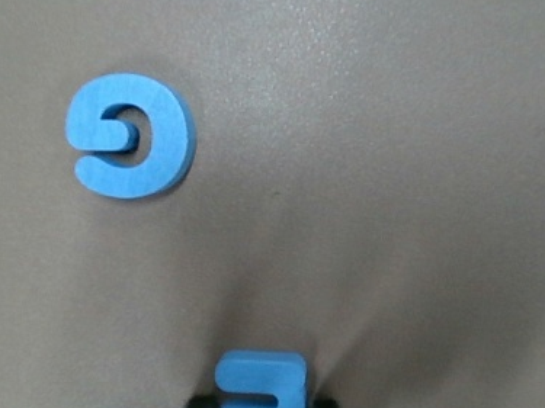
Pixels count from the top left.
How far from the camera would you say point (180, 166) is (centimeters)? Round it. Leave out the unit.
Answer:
14
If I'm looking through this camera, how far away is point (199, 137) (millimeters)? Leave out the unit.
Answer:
146
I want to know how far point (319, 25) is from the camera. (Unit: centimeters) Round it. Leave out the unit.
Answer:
14
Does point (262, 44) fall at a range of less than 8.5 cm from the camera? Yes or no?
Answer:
no
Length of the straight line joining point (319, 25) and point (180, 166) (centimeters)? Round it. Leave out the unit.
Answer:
5
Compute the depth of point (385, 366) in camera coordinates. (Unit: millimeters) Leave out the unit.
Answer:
149
